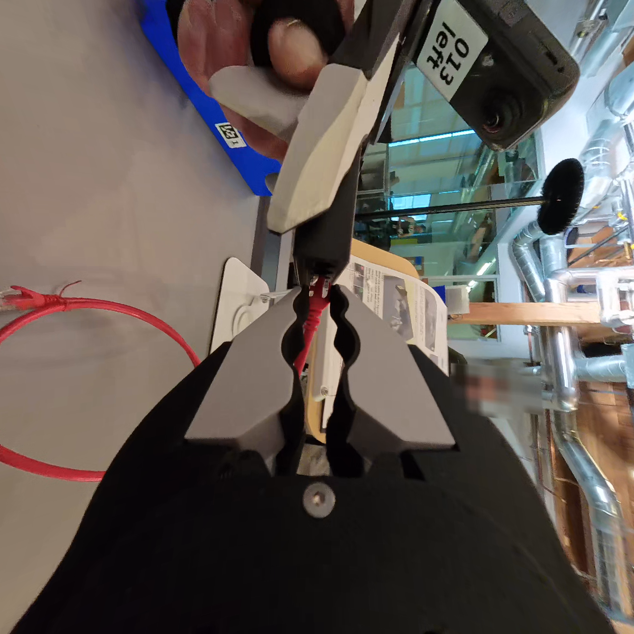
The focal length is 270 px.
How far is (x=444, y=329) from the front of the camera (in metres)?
0.648

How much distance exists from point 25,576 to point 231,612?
314 mm

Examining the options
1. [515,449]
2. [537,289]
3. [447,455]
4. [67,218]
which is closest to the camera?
[447,455]

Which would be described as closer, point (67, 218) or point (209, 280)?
point (67, 218)

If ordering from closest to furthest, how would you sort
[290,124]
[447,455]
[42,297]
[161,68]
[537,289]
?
[447,455] → [290,124] → [42,297] → [161,68] → [537,289]

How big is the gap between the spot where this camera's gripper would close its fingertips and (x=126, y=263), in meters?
0.241

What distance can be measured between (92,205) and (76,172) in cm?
2.7

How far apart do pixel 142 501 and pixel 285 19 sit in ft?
0.462

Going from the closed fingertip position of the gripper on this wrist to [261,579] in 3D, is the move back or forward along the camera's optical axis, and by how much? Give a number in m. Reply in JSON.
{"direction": "back", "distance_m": 0.112}

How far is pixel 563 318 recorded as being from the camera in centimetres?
232.1

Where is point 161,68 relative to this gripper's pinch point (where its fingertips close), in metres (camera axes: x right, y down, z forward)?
(-0.186, -0.282, 0.165)

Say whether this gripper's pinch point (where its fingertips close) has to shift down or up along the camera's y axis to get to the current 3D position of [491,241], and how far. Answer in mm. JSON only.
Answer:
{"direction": "up", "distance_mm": 1235}

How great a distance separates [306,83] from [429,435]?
0.118 meters

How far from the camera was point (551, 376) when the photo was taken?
2.623 metres

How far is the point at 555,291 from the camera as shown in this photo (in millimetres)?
2571

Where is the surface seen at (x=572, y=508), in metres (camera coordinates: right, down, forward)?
(2.954, 2.213, 3.077)

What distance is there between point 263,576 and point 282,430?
0.103 feet

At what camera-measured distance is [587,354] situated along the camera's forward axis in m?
2.898

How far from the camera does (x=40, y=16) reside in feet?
0.687

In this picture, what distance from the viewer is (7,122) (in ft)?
0.633

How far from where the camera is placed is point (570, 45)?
2774 mm

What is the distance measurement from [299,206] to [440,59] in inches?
5.73

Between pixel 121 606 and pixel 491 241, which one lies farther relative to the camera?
pixel 491 241

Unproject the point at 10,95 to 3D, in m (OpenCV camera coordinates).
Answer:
(-0.224, -0.161, 0.194)

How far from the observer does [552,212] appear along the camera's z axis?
62.00 inches

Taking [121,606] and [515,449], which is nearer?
[121,606]

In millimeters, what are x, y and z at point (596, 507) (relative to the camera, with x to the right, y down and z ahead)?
(2405, 1637, 2291)
